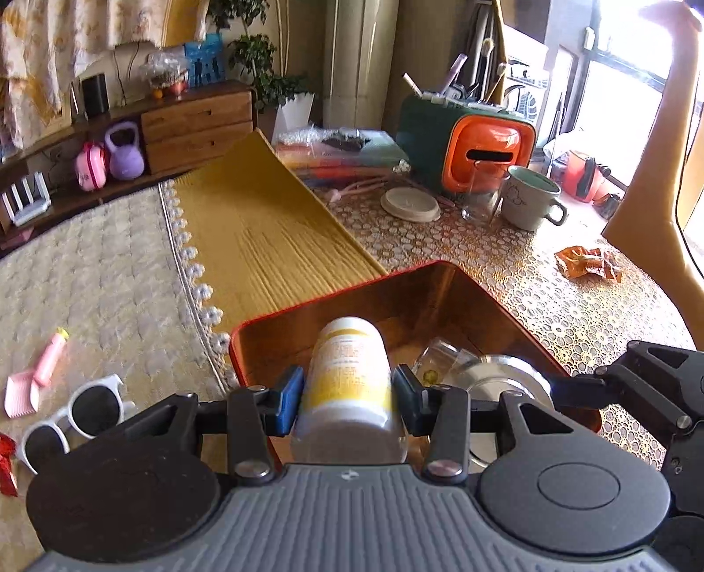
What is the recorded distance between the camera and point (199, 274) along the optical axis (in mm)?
313

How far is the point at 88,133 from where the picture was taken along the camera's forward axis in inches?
39.76

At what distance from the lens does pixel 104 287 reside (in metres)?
0.288

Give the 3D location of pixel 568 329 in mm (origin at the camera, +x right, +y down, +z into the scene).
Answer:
(238, 40, 298)

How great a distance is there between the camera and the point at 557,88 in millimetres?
1693

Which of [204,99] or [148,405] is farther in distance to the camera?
[204,99]

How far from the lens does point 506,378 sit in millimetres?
146

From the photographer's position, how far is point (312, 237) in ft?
1.217

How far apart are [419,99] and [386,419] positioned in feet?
1.538

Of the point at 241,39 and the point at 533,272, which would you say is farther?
the point at 241,39

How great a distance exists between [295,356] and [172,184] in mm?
394

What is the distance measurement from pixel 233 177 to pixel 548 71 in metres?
2.205

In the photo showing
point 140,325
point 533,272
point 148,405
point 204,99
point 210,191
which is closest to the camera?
point 148,405

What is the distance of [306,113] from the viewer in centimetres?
145.8

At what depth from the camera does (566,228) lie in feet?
1.506

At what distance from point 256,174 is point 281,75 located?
4.214ft

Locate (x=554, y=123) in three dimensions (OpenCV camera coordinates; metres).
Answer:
(1.614, -1.330, 1.967)

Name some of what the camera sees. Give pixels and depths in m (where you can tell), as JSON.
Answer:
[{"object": "mug", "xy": [533, 197], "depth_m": 0.390}, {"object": "red wrapper", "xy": [6, 462]}, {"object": "pink scoop", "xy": [35, 378]}, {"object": "round lid", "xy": [408, 204], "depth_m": 0.436}, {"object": "yellow label", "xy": [347, 378], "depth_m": 0.119}, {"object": "glass", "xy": [479, 197]}]
